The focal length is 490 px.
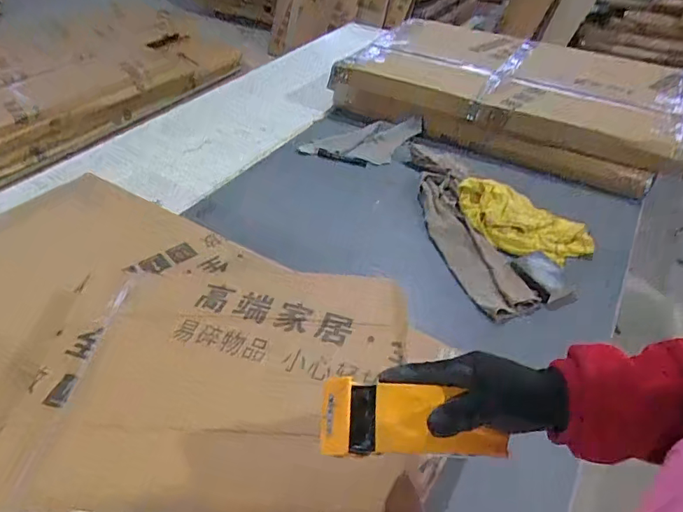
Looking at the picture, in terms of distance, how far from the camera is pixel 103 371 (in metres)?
0.584

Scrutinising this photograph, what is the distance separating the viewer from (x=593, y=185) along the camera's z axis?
48.30 inches

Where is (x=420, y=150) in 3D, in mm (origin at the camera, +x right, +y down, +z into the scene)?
(200, -267, 1232)

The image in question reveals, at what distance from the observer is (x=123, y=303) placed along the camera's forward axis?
2.149ft

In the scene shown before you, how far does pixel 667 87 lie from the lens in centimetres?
140.6

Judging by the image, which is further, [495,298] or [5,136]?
[5,136]

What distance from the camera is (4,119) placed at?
2271 millimetres

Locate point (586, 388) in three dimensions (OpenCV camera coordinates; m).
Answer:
(0.196, 0.106, 0.392)

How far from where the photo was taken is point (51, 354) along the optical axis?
606mm

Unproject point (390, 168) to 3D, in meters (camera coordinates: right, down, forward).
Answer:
(0.119, -0.214, 1.203)

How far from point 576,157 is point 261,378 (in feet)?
3.270

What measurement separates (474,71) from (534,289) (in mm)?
790

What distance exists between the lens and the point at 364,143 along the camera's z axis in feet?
4.312

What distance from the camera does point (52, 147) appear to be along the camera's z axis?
92.66 inches

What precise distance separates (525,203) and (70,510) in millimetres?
958

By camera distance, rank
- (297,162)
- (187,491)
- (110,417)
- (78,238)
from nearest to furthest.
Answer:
(187,491) → (110,417) → (78,238) → (297,162)

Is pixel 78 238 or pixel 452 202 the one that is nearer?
pixel 78 238

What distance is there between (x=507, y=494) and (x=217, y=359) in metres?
0.408

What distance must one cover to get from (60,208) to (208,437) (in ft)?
1.819

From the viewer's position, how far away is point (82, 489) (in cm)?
48.1

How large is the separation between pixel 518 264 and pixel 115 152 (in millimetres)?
1014

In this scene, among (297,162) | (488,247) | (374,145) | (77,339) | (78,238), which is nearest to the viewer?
(77,339)

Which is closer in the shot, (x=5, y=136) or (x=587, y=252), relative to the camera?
(x=587, y=252)
